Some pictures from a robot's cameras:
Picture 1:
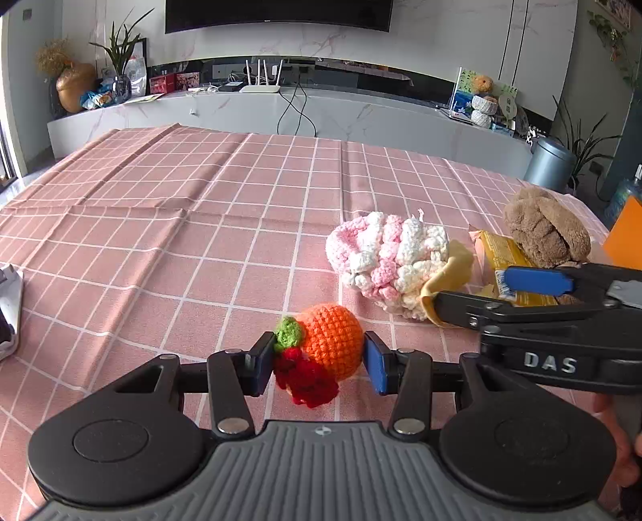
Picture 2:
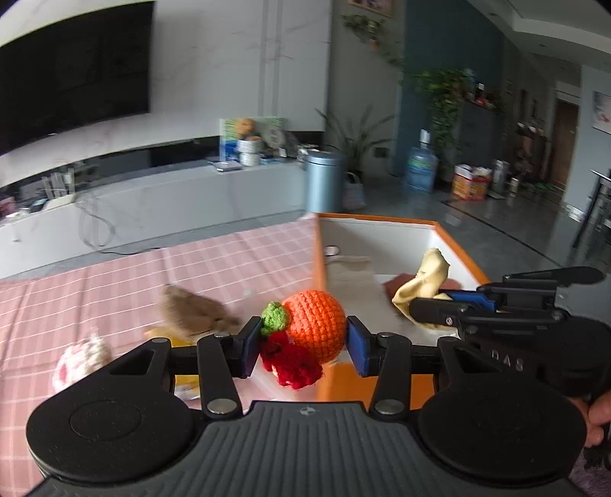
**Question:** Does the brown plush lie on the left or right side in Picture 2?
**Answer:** left

